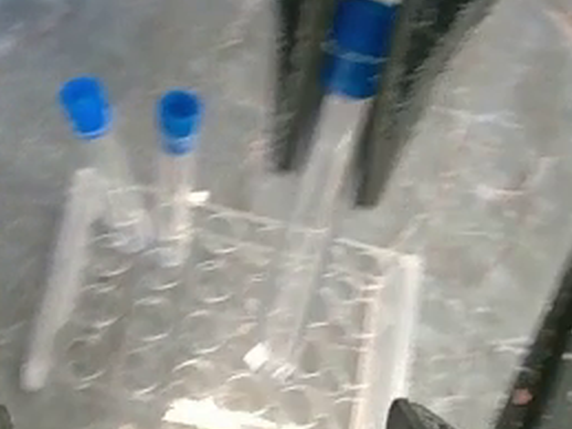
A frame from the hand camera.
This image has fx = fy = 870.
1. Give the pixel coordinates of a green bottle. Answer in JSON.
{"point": null}
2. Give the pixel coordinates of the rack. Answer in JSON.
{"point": [263, 350]}
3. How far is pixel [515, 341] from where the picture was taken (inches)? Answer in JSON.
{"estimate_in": 14.6}
